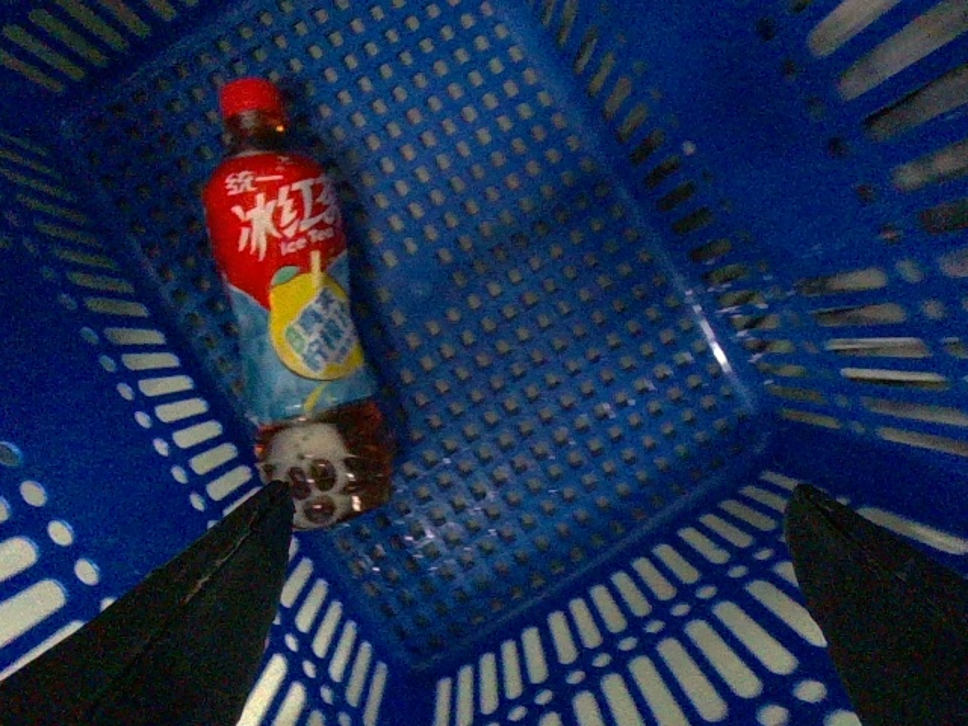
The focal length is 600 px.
Work out how far the blue basket at (847, 227) is from the camera's viewpoint. 8.6 in
Work out how far the drink at (295, 318) is from the camera's viewpoint. 11.0 in
vertical offset, wrist-cam image, gripper line to the blue basket at (847, 227) 0.2 in up
Estimate how far the drink at (295, 318) sits to the left or right of the gripper tips. 3.8 in to the left
Relative to the gripper, how far over to the left or right is the blue basket at (847, 227)? 4.9 in to the right
